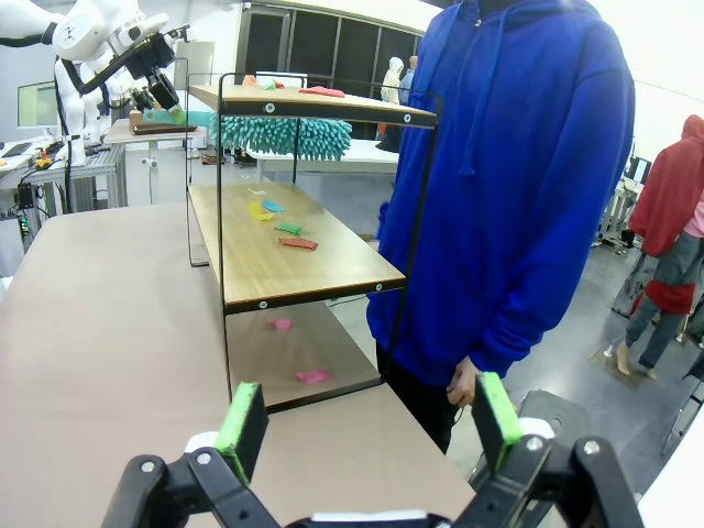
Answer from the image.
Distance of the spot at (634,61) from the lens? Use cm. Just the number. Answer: 377.6
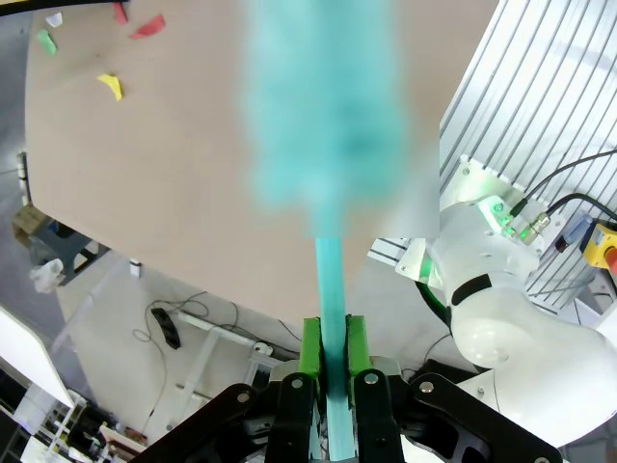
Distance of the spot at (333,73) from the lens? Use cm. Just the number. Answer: 10.7
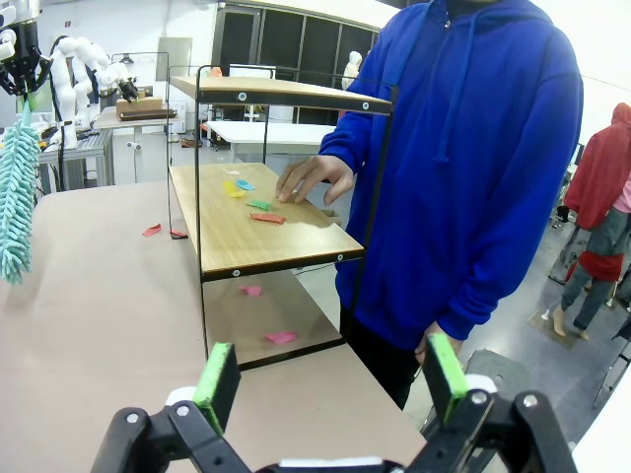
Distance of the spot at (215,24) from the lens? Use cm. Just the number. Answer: 529.3
